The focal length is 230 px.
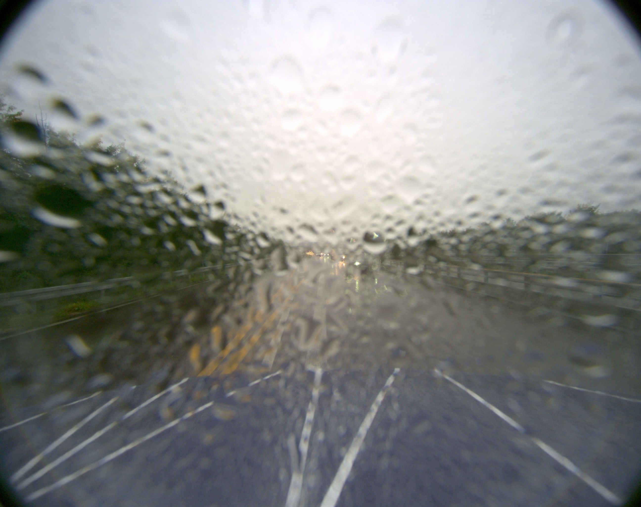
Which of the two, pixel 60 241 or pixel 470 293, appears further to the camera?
pixel 60 241

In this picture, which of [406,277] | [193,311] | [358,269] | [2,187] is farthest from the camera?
[358,269]

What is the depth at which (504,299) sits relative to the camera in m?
6.53

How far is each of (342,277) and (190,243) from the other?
47.5 feet

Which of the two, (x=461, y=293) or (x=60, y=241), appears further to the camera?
(x=60, y=241)

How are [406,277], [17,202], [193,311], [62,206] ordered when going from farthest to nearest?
[406,277] → [62,206] → [17,202] → [193,311]

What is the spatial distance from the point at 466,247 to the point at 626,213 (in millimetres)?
27196

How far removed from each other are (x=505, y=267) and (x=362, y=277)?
425 inches

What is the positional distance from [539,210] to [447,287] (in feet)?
153

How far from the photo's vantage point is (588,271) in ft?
34.5

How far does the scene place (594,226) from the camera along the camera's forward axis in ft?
105

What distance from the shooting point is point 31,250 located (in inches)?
342

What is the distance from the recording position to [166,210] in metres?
16.6

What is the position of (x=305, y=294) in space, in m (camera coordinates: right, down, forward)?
(-0.66, 1.54, 9.09)

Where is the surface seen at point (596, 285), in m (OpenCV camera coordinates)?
(11.63, 1.24, 9.53)

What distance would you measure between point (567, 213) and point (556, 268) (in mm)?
37044

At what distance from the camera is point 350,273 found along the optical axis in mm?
17629

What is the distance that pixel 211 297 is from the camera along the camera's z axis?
8952mm

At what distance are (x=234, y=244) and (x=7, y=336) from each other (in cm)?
2926

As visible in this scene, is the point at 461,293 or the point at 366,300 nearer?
the point at 366,300

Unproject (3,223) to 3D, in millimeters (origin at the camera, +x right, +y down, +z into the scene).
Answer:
(-11768, -1213, 8334)

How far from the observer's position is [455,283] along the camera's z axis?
9.07 metres

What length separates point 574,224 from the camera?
34.3 metres
